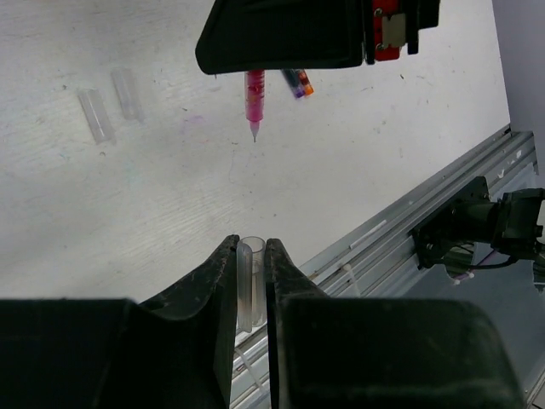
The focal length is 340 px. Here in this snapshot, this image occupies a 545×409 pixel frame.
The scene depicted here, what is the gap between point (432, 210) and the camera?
0.508m

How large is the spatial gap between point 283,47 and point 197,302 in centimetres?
10.6

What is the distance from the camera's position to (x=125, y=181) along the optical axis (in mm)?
281

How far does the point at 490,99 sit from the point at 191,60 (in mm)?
535

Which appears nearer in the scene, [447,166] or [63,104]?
[63,104]

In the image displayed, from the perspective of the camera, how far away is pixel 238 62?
0.486ft

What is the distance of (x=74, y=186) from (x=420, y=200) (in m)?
0.444

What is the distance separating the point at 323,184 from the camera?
0.392 m

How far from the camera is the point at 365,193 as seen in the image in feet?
1.408

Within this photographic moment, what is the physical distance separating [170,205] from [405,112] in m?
0.346

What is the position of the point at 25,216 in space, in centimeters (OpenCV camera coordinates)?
(-18.0, 0.6, 24.6)

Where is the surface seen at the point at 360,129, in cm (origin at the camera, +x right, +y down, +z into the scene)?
(11.8, -9.7, 41.8)

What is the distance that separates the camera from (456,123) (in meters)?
0.526

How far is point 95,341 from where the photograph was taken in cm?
3.3

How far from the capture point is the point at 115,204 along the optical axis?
0.278 metres

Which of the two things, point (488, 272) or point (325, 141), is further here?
point (488, 272)

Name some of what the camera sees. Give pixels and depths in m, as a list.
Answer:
- white desk (129, 196): 0.283 m

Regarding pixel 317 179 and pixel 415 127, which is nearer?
pixel 317 179
